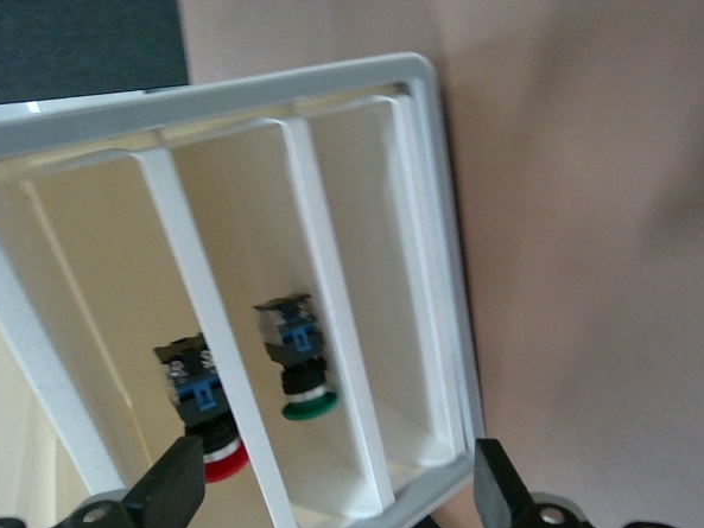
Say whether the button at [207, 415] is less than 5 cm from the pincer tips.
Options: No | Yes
No
